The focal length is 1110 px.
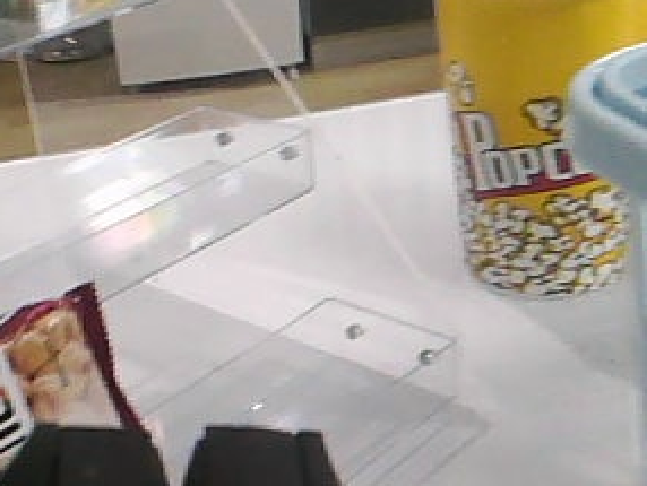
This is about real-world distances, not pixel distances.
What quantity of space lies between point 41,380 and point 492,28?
0.30 m

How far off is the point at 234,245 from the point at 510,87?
22.9 cm

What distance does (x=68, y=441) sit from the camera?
108mm

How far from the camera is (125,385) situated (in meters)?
0.58

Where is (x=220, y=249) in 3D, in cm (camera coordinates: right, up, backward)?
(-6.8, -0.4, -72.8)

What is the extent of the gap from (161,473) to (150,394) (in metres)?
0.48

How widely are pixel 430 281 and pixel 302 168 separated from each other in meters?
0.15

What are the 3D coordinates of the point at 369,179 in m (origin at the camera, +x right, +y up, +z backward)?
(0.033, 0.046, -0.814)

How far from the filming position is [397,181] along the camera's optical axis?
80.5cm

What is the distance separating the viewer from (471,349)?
1.963 ft

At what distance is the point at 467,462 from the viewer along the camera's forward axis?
1.679 ft

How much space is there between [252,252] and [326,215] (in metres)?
0.07

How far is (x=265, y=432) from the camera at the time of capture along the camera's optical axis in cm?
11.3

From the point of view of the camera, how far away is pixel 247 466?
0.10m

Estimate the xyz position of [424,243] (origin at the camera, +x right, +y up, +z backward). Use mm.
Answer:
(63, 0, -714)

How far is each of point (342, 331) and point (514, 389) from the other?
104mm

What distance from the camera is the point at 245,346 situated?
2.010 ft

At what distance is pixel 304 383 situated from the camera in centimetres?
57.7
